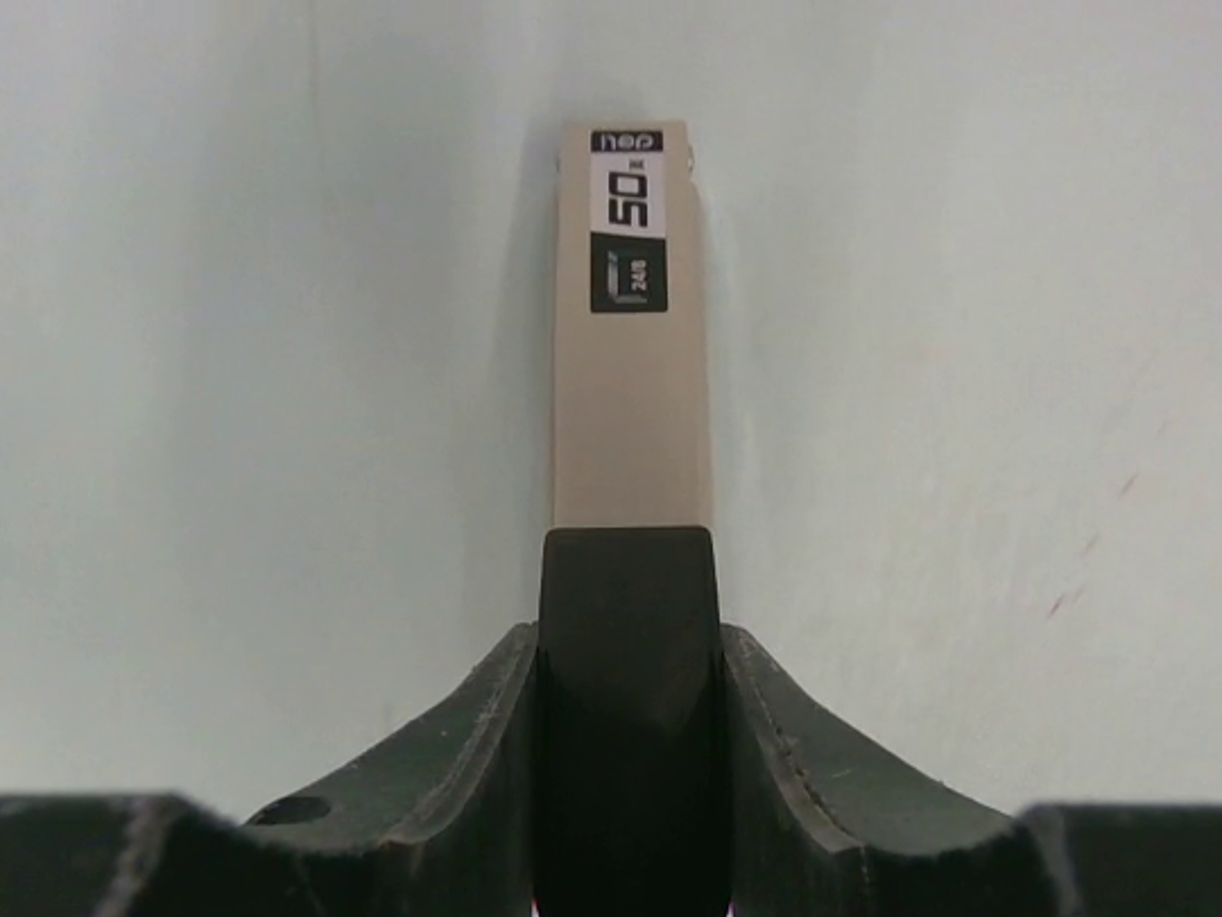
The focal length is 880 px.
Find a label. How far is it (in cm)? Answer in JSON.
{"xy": [625, 164], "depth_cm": 16.6}
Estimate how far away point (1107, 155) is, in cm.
19.5
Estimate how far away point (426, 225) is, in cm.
19.9
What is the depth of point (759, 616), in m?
0.201
